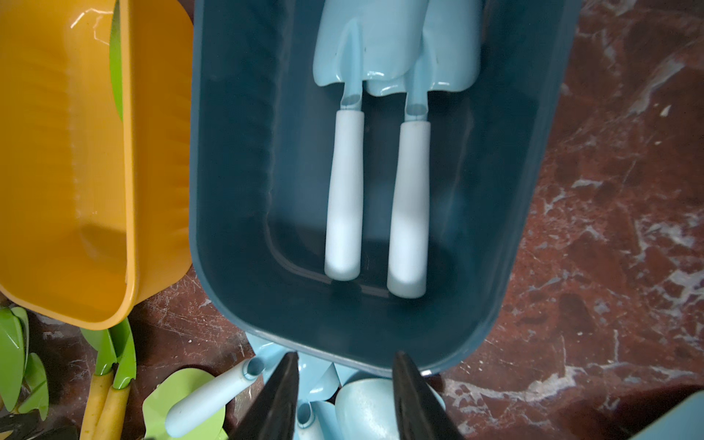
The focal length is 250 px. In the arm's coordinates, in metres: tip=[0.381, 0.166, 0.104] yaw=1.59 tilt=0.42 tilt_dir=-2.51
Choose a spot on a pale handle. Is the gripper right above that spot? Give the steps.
Pale handle: at (404, 280)
Where the gripper would land: (377, 278)
Error right in the image ~ 0.019 m
Error up in the image ~ 0.009 m
Image right, in the arm's axes = (cos(yaw), sin(yaw)) = (cos(1.59), sin(1.59)) = (-0.019, 1.000)
Image up, in the arm's axes = (-sin(yaw), cos(yaw)) = (-1.000, -0.019)
Move = error right * image right + error up * image up = 0.019 * (-0.019, 1.000) + 0.009 * (-1.000, -0.019) = (-0.009, 0.019) m
New position = tip + move = (0.381, 0.166) + (-0.009, 0.019) = (0.372, 0.185) m
Distance to move = sqrt((-0.009)**2 + 0.019**2) = 0.021 m
Lined up (within 0.02 m)? 0.021 >= 0.02, so no
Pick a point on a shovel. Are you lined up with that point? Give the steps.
Shovel: at (446, 68)
Where the gripper would land: (377, 278)
Error right in the image ~ 0.037 m
Error up in the image ~ 0.124 m
Image right, in the arm's axes = (cos(yaw), sin(yaw)) = (cos(1.59), sin(1.59)) = (-0.019, 1.000)
Image up, in the arm's axes = (-sin(yaw), cos(yaw)) = (-1.000, -0.019)
Move = error right * image right + error up * image up = 0.037 * (-0.019, 1.000) + 0.124 * (-1.000, -0.019) = (-0.125, 0.035) m
New position = tip + move = (0.381, 0.166) + (-0.125, 0.035) = (0.256, 0.201) m
Distance to move = sqrt((-0.125)**2 + 0.035**2) = 0.130 m
Lined up (within 0.02 m)? 0.130 >= 0.02, so no
